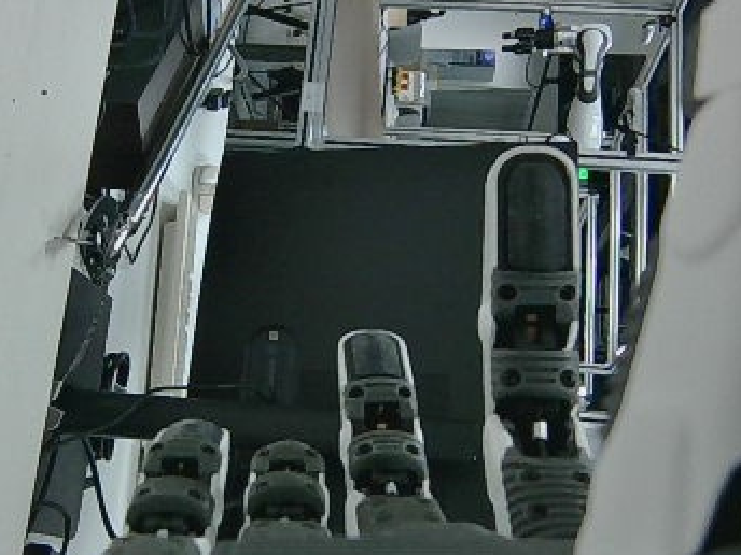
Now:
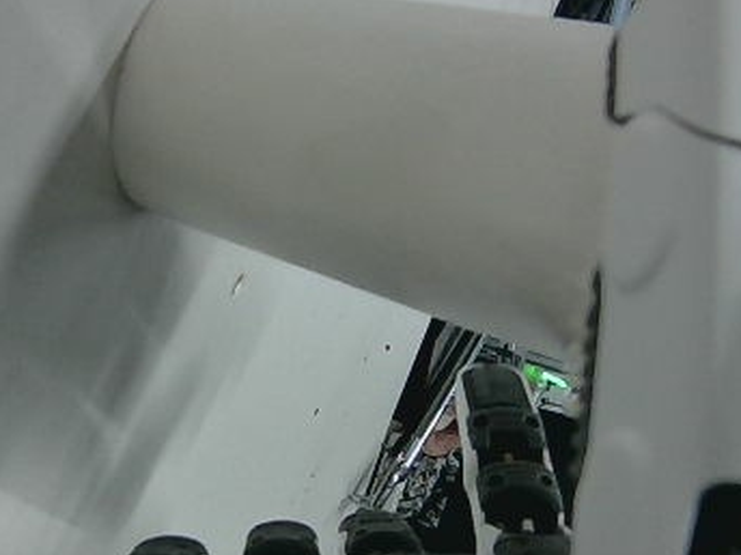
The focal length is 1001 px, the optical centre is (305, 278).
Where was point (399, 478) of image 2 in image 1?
[125, 230]
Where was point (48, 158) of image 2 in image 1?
out of view
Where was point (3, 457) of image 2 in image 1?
out of view
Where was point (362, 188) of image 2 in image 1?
out of view
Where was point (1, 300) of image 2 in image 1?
out of view
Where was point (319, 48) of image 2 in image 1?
out of view
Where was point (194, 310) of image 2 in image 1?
out of view
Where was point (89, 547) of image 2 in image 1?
out of view
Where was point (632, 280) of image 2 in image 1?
on the gripper
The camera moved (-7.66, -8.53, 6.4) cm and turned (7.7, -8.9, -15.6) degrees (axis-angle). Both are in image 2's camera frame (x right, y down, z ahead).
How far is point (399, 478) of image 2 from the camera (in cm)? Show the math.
Match in image 1: (125, 230)
Lens distortion: small
With the camera's turn undone = (125, 230) rotated by (-7.7, 8.9, 15.6) degrees = (282, 338)
Parallax in y = 338 - 478 = -140 px
Pixels from centre = 338 - 278 = 60 px
Depth = (focal length * move down - pixels from centre * move ahead) / parallax = (1001 * (-8.53) - 60 * 6.4) / (-140) = (-8538.53 - 384) / (-140) = -8922.53 / (-140) = 63.7 cm
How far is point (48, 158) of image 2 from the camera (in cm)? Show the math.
Match in image 1: out of view, so can't triangulate
Depth ≈ 18.6 cm
